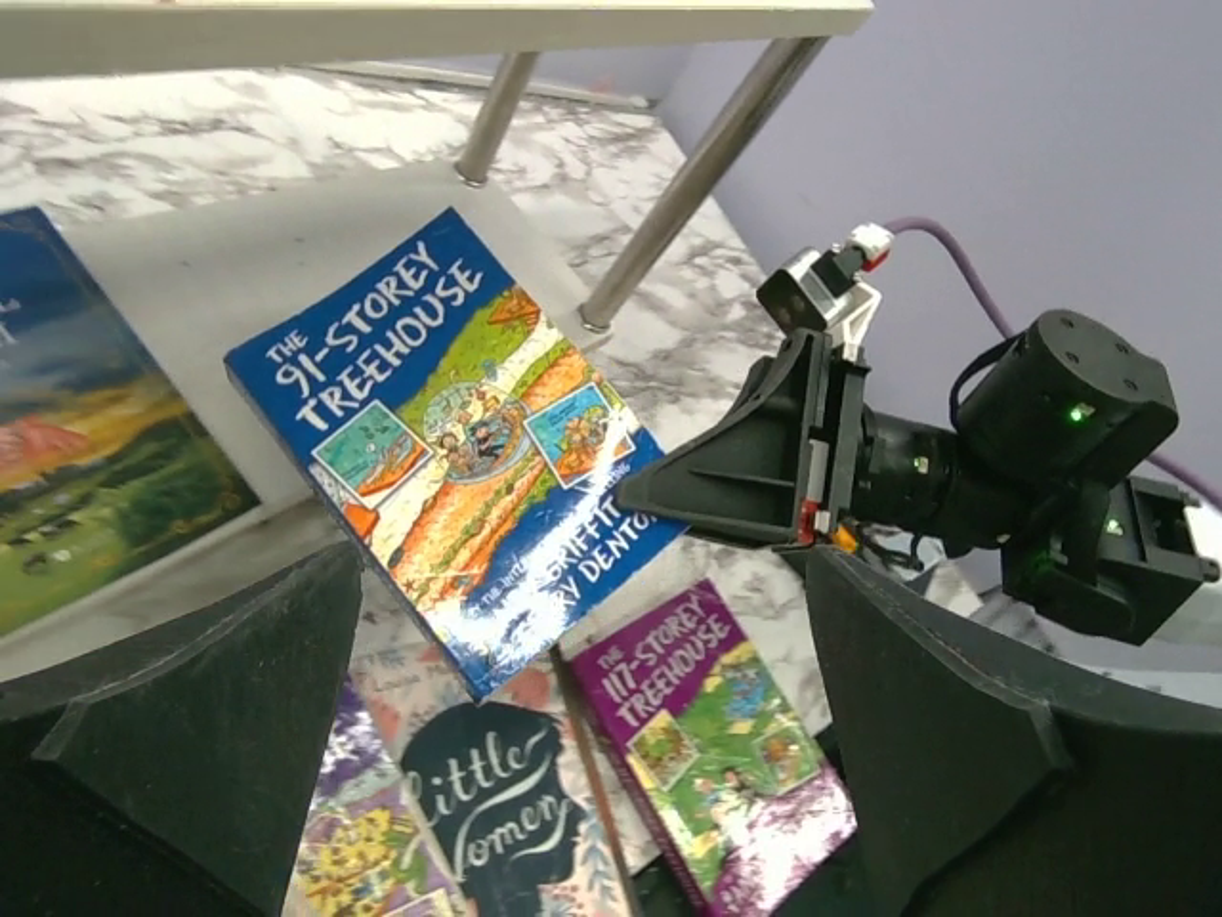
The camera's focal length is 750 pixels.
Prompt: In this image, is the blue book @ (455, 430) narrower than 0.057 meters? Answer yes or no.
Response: No

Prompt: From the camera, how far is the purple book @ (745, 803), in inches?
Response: 19.2 inches

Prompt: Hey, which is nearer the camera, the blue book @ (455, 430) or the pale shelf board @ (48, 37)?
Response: The pale shelf board

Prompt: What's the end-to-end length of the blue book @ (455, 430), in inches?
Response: 7.4 inches

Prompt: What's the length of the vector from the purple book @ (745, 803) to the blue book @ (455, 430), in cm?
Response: 32.3 centimeters

